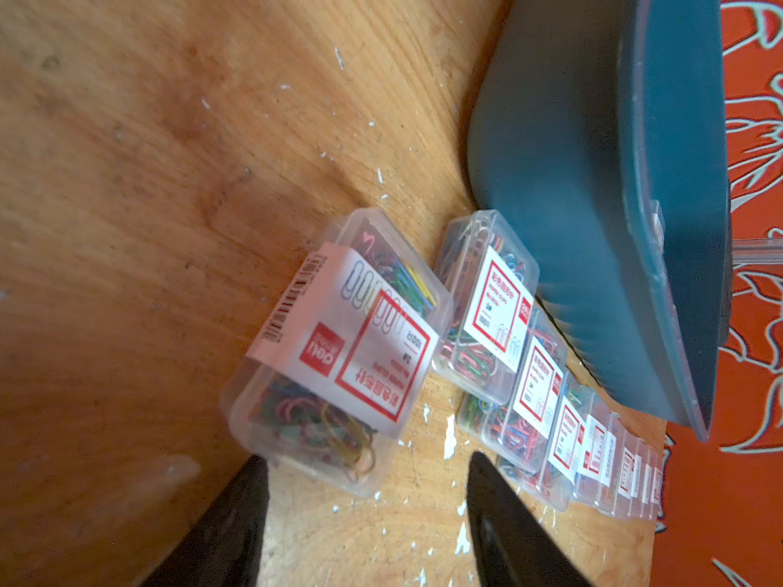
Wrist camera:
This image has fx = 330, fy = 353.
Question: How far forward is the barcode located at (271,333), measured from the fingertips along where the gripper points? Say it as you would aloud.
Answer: one centimetre

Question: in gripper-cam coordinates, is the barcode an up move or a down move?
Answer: up

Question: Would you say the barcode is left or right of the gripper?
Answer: left

